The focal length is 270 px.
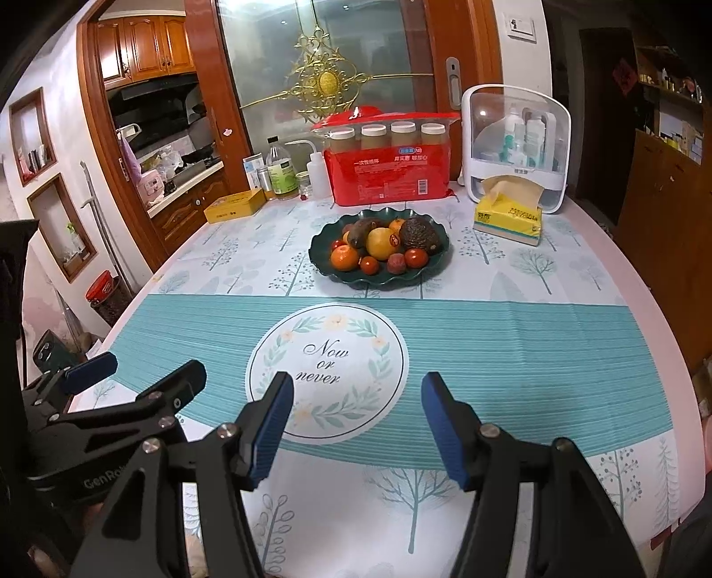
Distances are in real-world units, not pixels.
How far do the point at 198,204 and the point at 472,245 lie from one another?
1743mm

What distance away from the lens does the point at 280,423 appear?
99 mm

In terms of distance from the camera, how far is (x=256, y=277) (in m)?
0.48

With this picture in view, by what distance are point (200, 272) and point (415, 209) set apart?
508 millimetres

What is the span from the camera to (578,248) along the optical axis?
409mm

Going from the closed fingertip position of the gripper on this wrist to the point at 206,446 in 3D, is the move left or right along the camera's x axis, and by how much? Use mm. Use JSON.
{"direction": "left", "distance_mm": 49}

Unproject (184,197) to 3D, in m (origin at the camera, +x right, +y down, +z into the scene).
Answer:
(-1.095, -0.691, 1.368)

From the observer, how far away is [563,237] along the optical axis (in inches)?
17.34

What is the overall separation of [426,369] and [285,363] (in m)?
0.17

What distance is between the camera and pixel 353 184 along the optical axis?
1.914 ft

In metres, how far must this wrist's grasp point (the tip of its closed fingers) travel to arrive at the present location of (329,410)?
0.17

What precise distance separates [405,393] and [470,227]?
377mm

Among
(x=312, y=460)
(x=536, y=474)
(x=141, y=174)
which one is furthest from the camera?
(x=141, y=174)

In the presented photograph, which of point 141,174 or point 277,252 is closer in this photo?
point 277,252

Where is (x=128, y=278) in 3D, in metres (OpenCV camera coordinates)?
(-1.423, -0.172, 1.244)

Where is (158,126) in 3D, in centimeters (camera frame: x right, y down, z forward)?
(-159.9, -144.5, 137.2)

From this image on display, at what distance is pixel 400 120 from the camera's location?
0.49 meters

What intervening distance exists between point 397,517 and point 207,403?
0.26m

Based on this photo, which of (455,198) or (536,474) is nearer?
(536,474)

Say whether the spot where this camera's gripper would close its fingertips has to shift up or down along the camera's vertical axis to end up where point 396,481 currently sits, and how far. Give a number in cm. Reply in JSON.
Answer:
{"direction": "down", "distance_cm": 12.6}

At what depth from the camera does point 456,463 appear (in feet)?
0.24

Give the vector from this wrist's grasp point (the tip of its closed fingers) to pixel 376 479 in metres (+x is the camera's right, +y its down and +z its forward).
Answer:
(0.017, 0.125, 0.086)

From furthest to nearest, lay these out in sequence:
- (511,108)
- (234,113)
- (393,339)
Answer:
(234,113) → (511,108) → (393,339)

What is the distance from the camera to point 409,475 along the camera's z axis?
21.4 cm

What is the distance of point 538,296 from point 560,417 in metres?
0.19

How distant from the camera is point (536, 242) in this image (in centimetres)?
41.9

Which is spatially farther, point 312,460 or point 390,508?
point 312,460
